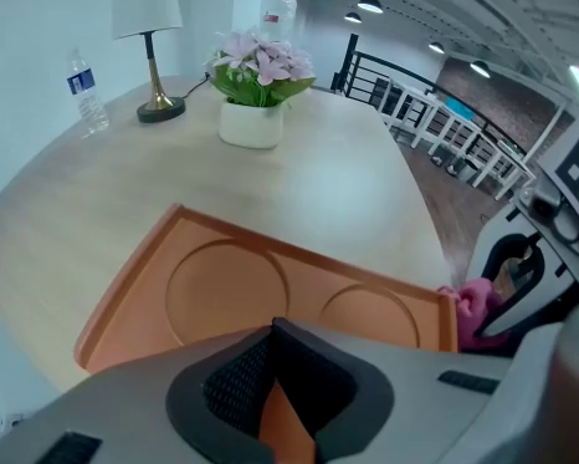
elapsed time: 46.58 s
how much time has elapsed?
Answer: 46.58 s have elapsed.
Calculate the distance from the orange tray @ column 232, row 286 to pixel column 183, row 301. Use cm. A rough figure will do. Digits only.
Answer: 3
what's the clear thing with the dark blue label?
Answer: it's a plastic water bottle.
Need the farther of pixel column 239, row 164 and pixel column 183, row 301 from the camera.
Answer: pixel column 239, row 164
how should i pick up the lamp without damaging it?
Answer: hold it by the brass-coloured stem or the dark base rather than the shade, and watch out for the cord.
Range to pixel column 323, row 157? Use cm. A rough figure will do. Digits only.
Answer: 35
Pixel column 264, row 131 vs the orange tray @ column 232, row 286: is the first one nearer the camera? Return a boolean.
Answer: false
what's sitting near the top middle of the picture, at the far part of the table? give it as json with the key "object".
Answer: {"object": "white pot of pink flowers"}
